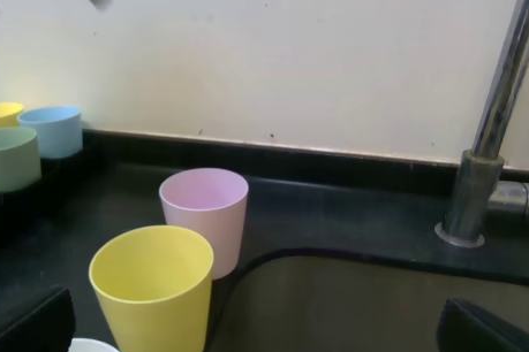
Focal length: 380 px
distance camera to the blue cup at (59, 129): 46.8cm
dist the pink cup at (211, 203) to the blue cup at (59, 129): 24.9cm
